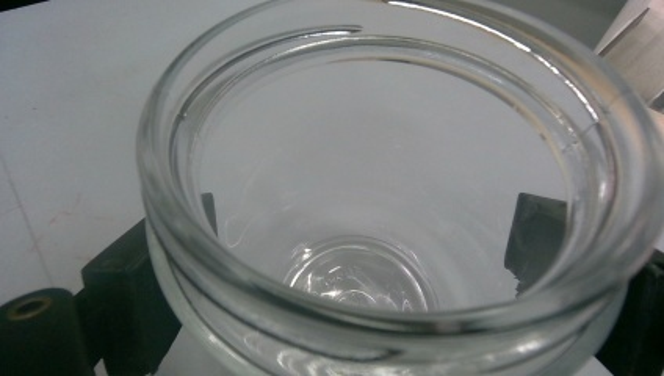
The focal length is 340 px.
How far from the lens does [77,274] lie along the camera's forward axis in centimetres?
15.4

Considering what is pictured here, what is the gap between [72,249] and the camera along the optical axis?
6.34 inches

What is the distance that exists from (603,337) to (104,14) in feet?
1.27

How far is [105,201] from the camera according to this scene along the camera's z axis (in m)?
0.18

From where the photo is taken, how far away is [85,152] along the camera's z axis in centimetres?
20.0

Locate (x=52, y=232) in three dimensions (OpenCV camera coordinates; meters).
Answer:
(-0.138, 0.022, 0.167)

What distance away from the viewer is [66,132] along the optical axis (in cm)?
21.0

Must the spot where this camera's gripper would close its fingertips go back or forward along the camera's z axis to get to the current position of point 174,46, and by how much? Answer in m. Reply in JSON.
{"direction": "forward", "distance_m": 0.160}

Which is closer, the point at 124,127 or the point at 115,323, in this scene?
the point at 115,323

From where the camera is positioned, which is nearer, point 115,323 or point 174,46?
point 115,323

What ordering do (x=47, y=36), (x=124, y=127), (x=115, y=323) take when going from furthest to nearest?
(x=47, y=36) > (x=124, y=127) > (x=115, y=323)

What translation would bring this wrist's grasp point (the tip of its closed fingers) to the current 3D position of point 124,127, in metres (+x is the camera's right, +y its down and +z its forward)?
(-0.140, -0.047, 0.102)

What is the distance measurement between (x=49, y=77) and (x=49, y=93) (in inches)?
0.74

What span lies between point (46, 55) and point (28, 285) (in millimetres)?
197

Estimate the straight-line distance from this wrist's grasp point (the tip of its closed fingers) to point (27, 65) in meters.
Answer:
0.29

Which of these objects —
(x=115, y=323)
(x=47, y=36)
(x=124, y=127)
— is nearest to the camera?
(x=115, y=323)

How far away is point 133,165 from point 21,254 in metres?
0.07

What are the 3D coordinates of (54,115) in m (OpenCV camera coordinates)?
(-0.179, -0.048, 0.219)

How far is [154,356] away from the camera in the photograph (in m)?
0.07

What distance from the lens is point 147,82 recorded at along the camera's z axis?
0.24 meters

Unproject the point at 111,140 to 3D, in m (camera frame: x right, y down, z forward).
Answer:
(-0.134, -0.030, 0.207)

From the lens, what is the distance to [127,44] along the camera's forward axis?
0.886 feet

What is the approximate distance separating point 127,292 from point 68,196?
6.28 inches

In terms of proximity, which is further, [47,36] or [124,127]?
[47,36]

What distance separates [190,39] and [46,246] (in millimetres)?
193

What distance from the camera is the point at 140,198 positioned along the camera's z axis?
0.18m
